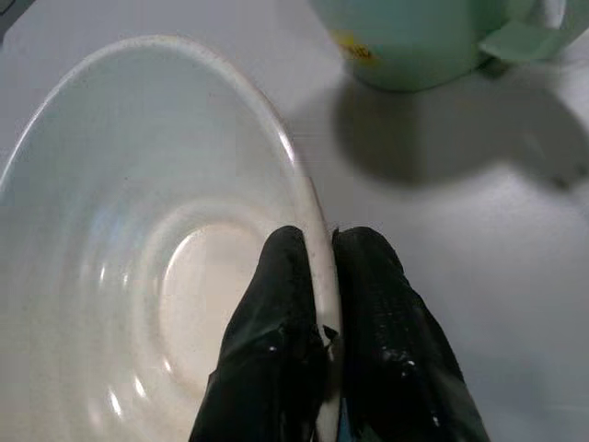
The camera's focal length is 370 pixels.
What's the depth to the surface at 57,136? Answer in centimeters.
14.8 centimeters
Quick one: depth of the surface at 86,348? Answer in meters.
0.159 meters
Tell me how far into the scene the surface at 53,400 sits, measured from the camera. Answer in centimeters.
15.2 centimeters
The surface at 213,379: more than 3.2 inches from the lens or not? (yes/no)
No
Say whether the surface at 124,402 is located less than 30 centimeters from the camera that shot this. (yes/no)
Yes
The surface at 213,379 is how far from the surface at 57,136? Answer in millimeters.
132 millimeters
